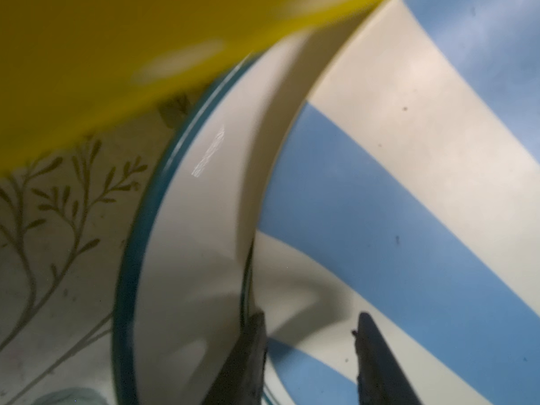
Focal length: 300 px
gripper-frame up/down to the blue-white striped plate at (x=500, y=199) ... Up: 0.041 meters.
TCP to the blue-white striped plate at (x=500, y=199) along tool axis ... 0.009 meters.
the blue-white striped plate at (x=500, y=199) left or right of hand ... Right.
